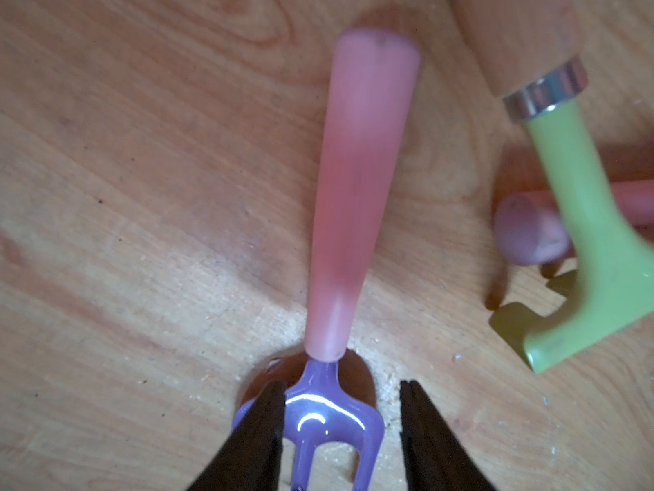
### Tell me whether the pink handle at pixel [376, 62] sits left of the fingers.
nope

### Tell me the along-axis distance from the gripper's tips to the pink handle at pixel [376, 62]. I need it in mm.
26 mm

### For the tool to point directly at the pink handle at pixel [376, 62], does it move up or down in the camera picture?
up

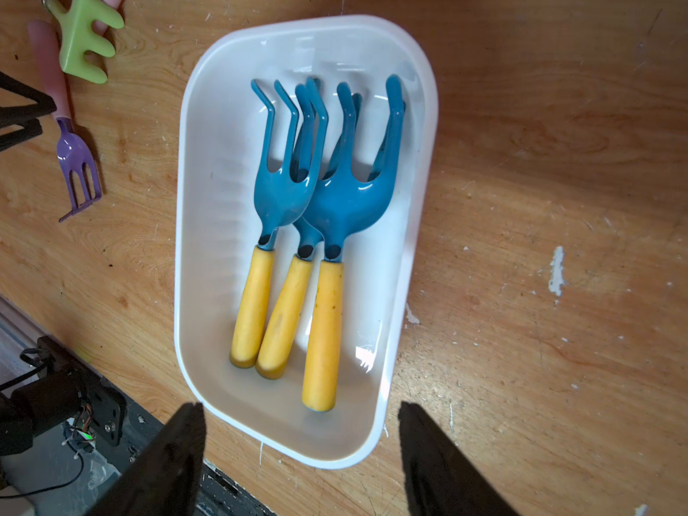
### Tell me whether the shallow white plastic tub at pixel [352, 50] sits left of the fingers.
nope

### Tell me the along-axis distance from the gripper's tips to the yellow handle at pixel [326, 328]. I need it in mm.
103 mm

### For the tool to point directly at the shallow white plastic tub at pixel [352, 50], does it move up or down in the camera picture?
up

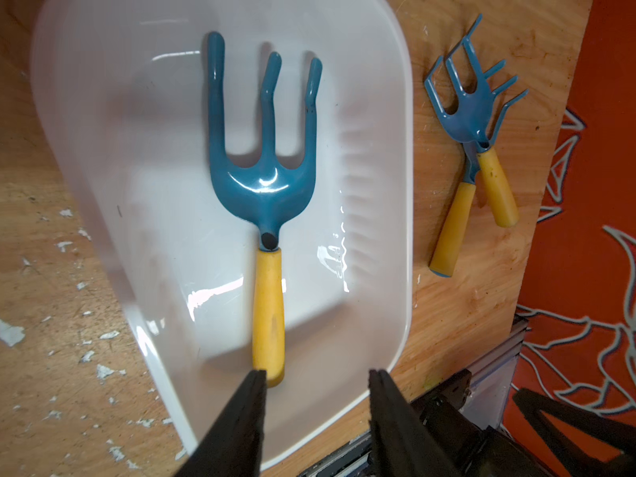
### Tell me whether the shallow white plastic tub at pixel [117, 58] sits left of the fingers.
yep

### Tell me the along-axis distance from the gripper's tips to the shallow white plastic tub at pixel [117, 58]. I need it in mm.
94 mm

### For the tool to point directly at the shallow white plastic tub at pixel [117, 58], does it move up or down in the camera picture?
up

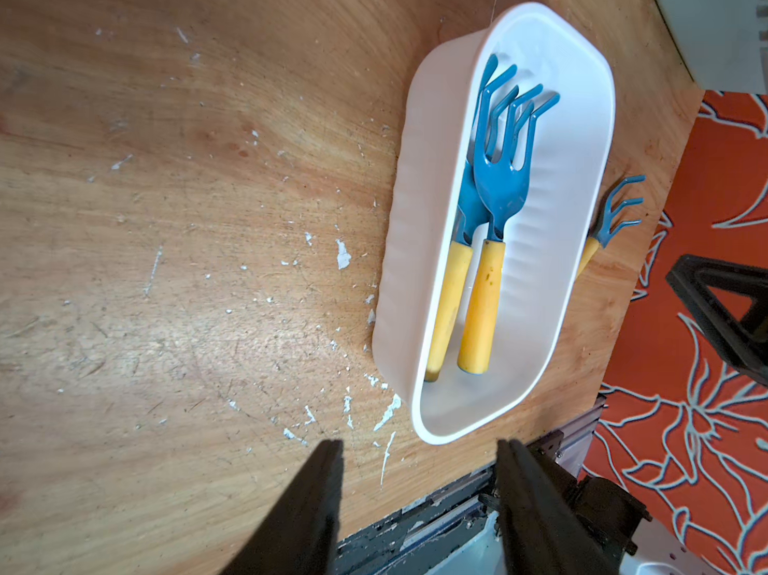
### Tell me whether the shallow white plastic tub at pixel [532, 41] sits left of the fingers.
nope

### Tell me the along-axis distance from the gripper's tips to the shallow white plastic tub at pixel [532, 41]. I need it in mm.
170 mm

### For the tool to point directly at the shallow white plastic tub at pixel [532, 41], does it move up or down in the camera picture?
up

